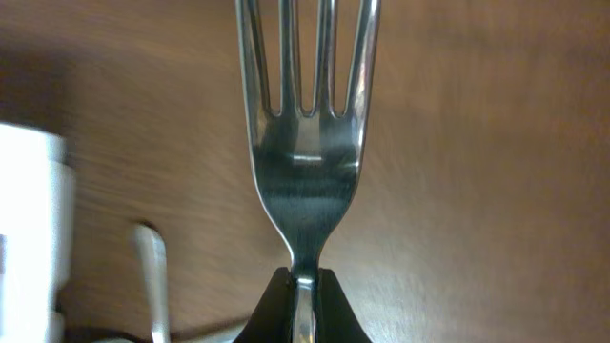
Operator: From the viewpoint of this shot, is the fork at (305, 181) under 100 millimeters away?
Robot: yes
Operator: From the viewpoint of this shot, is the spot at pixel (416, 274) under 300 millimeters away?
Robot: yes
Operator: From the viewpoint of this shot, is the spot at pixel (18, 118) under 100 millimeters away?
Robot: no
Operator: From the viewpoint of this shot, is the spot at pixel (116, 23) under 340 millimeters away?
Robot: yes
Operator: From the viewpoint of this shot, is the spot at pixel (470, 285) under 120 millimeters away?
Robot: no
